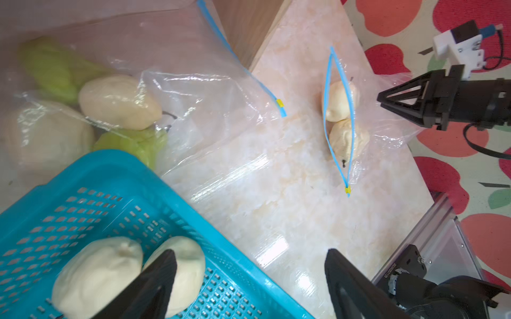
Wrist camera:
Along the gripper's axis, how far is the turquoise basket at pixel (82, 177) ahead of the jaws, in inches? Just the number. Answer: 2.8
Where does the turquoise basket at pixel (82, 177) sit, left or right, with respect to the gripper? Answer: left
